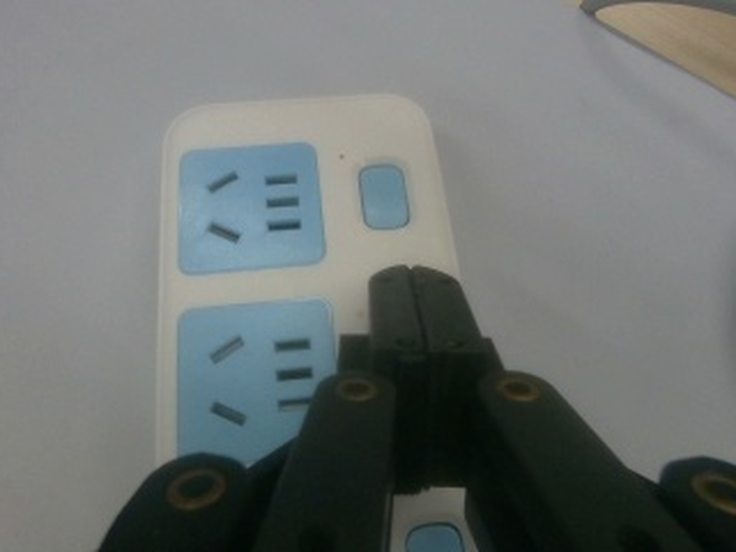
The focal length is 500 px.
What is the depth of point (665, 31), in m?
0.194
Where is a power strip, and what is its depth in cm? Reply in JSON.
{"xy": [270, 231], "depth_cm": 12.0}
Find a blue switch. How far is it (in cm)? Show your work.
Location: (385, 196)
Edge pixels: (363, 199), (406, 193)
Span in the image = sqrt((406 - 363)^2 + (199 - 193)^2) = 43 px
True span ≈ 1.1 cm
Depth = focal length * true span / span in the image = 500 * 1.1 / 43 = 12.8 cm
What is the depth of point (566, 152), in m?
0.167
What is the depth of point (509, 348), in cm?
14.3
